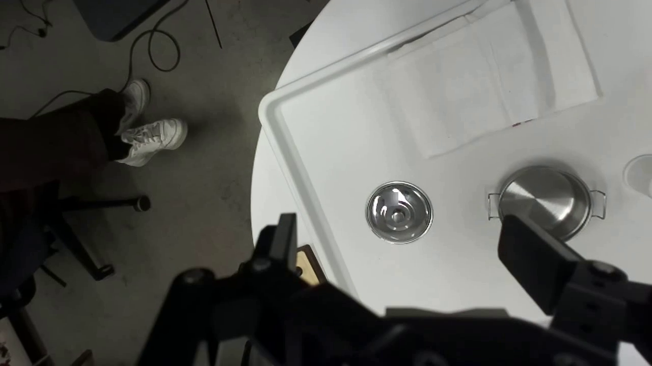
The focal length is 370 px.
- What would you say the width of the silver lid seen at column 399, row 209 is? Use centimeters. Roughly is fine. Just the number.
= 9
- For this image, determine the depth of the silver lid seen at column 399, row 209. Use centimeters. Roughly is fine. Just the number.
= 53
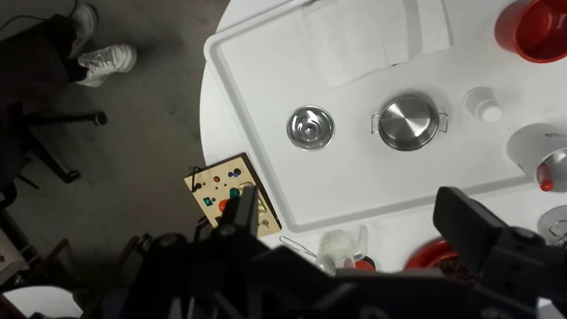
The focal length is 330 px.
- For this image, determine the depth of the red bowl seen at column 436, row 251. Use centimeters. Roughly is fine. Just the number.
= 68
